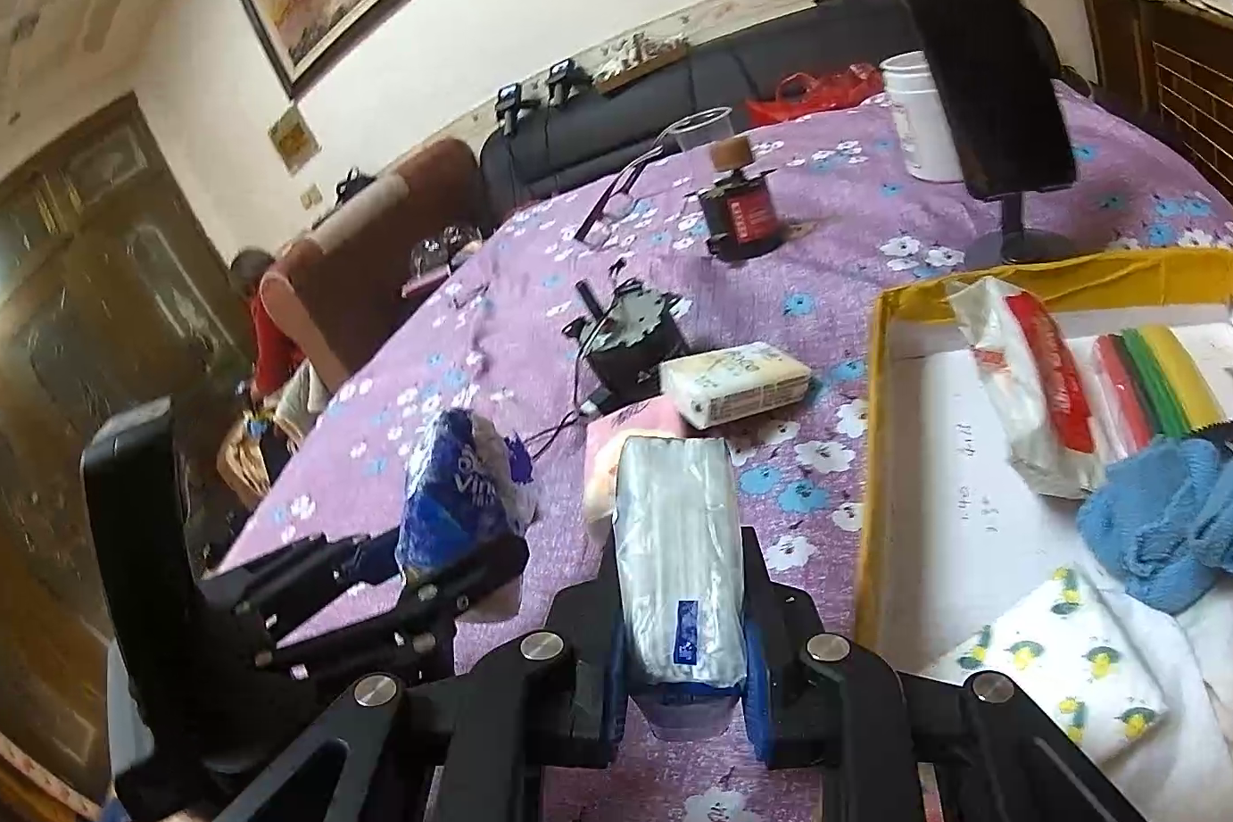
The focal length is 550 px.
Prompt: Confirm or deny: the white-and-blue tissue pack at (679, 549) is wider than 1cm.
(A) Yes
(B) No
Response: A

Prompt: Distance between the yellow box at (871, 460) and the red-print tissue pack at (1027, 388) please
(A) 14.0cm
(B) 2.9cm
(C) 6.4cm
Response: C

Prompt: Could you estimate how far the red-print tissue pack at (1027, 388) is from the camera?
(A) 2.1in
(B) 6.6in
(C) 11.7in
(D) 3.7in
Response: B

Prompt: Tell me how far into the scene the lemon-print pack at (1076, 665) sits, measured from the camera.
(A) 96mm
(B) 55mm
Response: A

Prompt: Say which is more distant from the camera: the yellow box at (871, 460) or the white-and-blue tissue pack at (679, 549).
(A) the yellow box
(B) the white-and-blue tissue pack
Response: A

